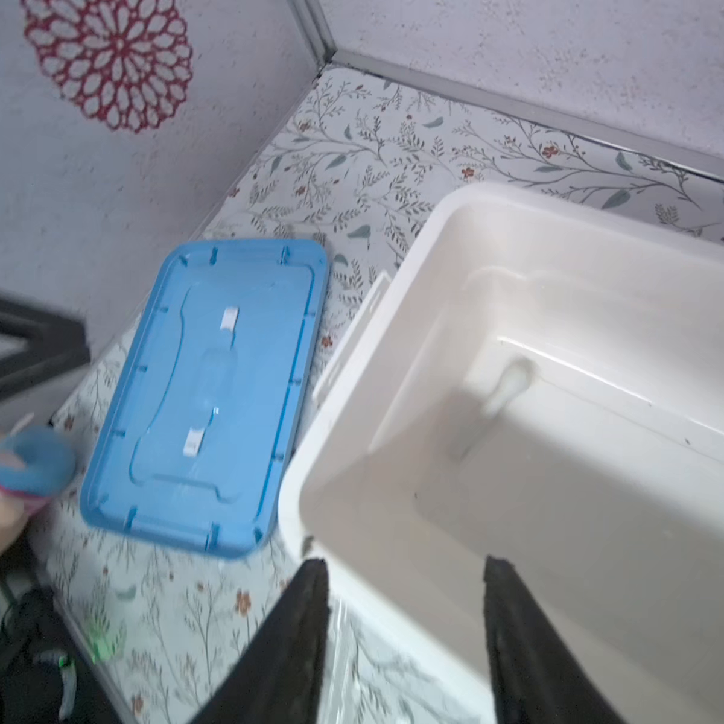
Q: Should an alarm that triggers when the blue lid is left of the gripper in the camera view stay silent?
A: no
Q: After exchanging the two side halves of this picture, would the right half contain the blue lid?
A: yes
